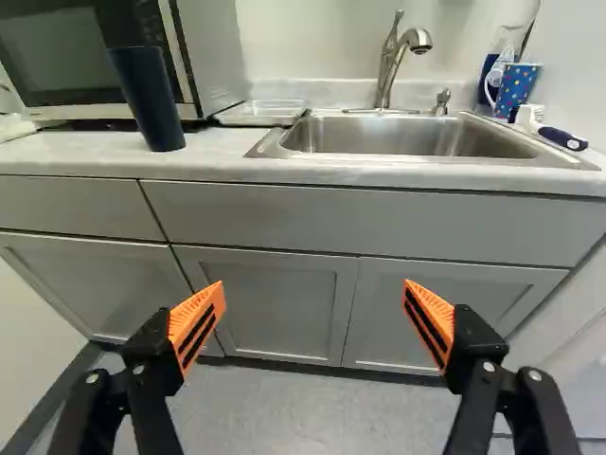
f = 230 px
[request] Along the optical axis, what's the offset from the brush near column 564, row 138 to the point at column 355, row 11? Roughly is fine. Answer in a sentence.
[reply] From the viewpoint, the point at column 355, row 11 is farther than the brush near column 564, row 138 by approximately 245 mm.
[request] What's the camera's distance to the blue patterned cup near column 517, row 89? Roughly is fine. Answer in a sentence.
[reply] Along the camera's viewing axis, the blue patterned cup near column 517, row 89 is 626 mm out.
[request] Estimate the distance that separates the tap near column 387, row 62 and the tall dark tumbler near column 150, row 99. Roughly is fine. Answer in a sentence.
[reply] From the tap near column 387, row 62 to the tall dark tumbler near column 150, row 99 it is 657 mm.
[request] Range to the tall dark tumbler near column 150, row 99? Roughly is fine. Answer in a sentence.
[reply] The camera sees the tall dark tumbler near column 150, row 99 at a depth of 391 mm.
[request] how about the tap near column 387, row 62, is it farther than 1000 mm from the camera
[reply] No.
